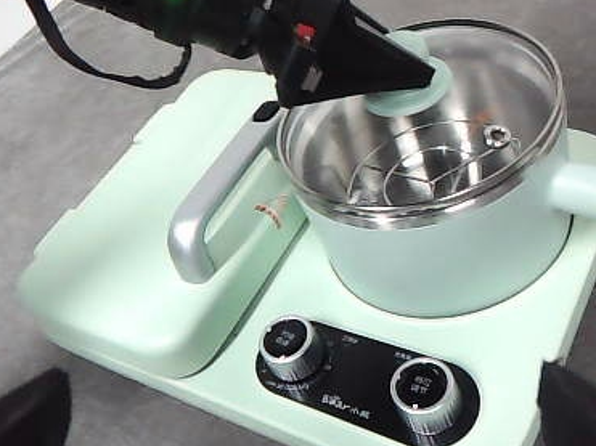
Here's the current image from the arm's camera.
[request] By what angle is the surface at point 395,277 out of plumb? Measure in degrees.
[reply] 0 degrees
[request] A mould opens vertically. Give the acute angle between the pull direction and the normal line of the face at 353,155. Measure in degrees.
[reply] 27 degrees
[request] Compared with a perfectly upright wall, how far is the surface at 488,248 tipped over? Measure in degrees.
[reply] 0 degrees
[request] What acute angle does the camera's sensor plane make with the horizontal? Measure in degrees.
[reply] 47 degrees
